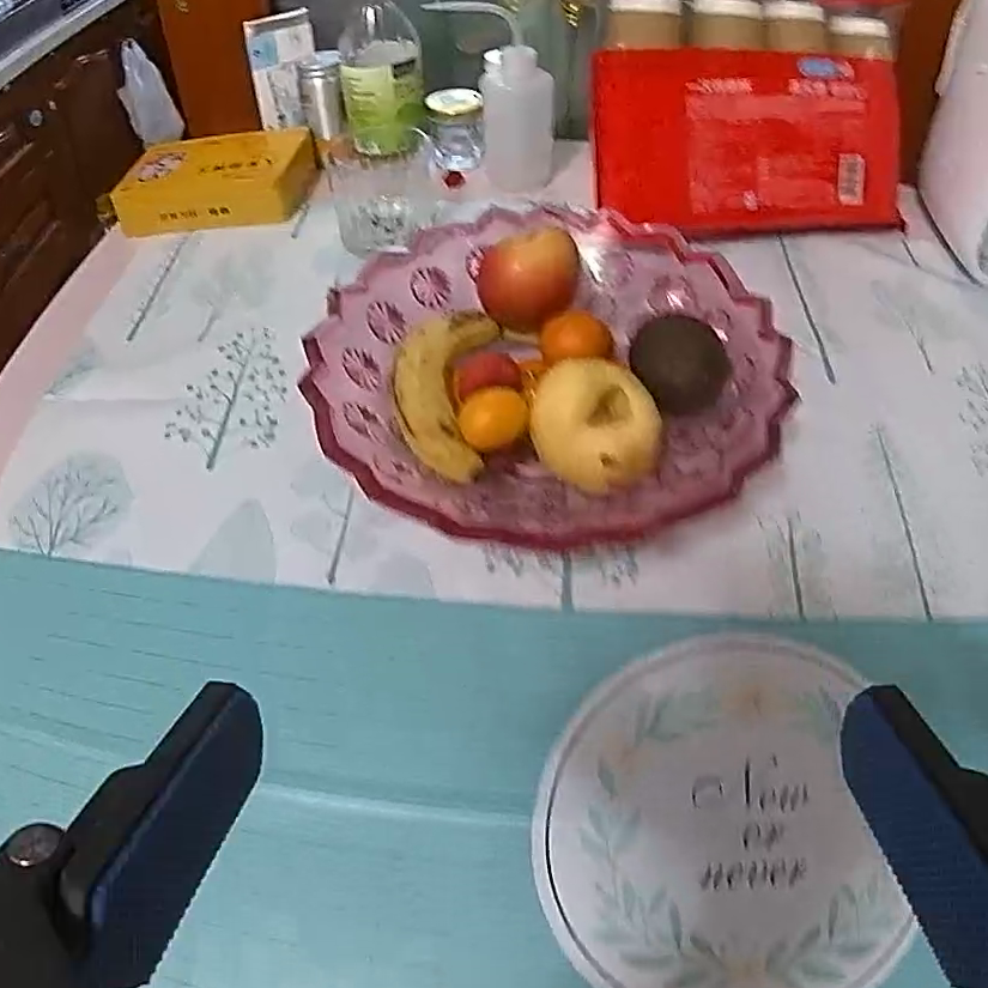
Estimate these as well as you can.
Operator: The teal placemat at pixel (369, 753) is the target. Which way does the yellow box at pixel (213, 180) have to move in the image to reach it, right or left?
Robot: Right
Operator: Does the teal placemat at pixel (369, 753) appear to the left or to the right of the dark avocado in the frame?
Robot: Left
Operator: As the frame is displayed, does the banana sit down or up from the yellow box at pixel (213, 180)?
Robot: Down
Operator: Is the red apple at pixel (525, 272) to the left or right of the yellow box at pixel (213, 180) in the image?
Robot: Right
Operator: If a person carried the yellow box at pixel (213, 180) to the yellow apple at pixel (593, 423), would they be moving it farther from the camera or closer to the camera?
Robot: Closer
